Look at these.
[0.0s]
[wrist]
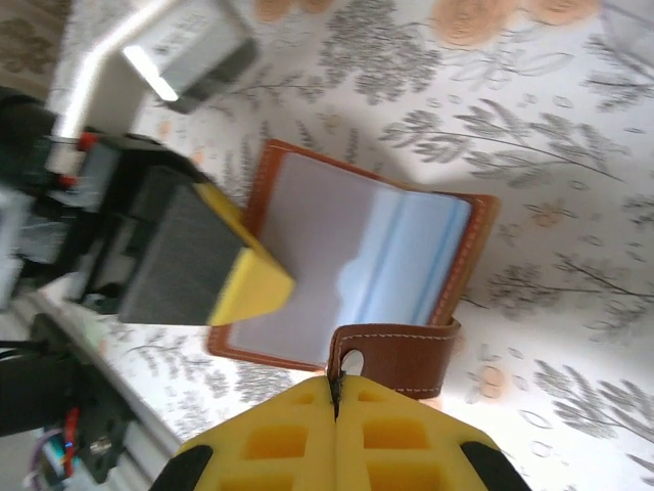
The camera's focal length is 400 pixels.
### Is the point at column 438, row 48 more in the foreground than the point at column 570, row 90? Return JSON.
{"value": false}

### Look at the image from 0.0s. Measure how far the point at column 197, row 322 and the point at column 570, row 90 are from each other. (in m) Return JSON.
{"value_m": 0.182}

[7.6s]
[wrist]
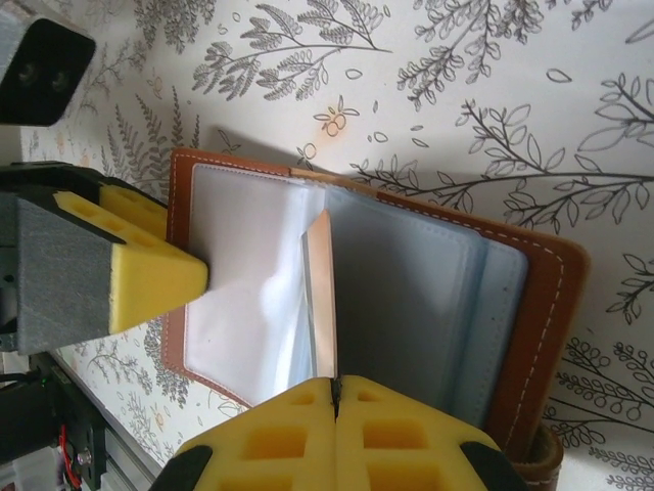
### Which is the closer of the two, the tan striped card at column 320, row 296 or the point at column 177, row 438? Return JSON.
{"value": "tan striped card at column 320, row 296"}

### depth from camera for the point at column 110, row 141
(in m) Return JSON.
{"value_m": 0.263}

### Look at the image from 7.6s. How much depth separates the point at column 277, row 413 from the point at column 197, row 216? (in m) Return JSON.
{"value_m": 0.096}

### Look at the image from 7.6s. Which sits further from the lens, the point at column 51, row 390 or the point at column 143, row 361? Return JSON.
{"value": "point at column 51, row 390"}

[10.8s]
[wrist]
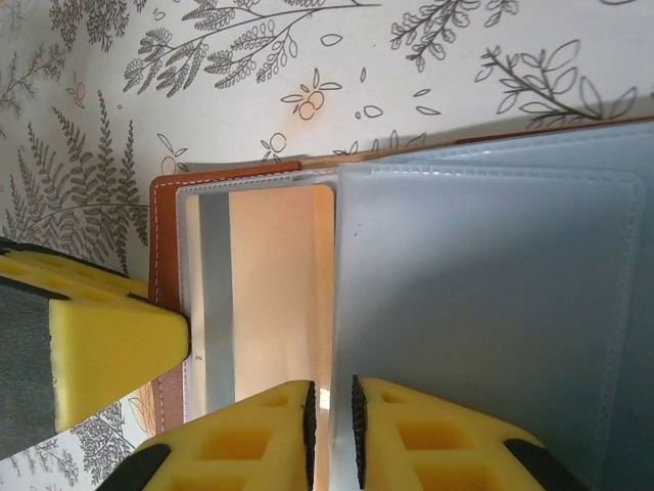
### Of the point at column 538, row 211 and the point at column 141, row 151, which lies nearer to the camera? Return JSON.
{"value": "point at column 538, row 211"}

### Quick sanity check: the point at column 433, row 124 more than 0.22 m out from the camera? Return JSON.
{"value": false}

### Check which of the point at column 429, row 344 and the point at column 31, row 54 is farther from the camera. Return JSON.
{"value": "point at column 31, row 54"}

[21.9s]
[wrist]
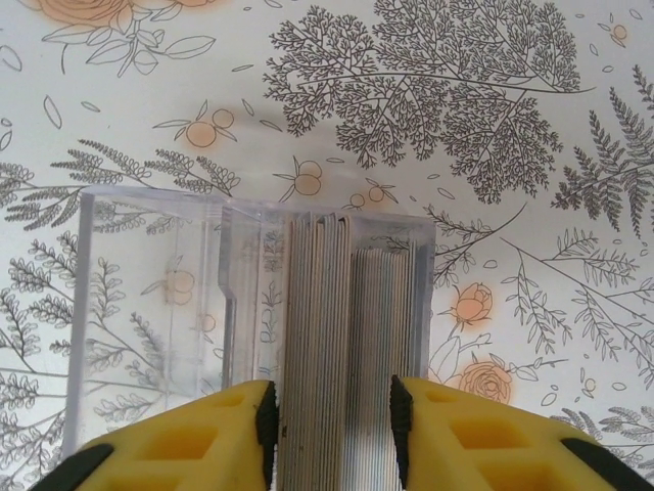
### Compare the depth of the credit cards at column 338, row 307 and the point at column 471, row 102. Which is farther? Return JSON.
{"value": "point at column 471, row 102"}

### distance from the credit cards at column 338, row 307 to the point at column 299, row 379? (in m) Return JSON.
{"value_m": 0.021}

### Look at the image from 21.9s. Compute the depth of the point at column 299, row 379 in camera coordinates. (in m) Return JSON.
{"value_m": 0.102}

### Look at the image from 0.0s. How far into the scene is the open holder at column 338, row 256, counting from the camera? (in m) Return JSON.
{"value_m": 0.178}

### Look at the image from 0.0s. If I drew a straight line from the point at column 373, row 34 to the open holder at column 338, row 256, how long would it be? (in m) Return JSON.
{"value_m": 0.136}

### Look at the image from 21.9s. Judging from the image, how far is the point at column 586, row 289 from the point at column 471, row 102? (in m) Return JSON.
{"value_m": 0.107}

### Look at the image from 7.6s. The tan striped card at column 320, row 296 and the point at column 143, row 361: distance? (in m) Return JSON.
{"value_m": 0.208}

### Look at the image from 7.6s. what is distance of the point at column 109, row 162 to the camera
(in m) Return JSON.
{"value_m": 0.268}

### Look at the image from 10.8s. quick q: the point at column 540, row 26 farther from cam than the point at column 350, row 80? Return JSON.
{"value": false}

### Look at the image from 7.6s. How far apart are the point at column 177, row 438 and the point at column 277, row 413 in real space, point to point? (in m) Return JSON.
{"value_m": 0.209}

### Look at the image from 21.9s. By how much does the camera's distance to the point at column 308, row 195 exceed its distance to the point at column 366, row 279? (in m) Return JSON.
{"value_m": 0.058}

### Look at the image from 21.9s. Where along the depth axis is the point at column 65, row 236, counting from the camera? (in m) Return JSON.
{"value_m": 0.152}

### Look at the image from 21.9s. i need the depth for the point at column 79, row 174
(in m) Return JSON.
{"value_m": 0.154}

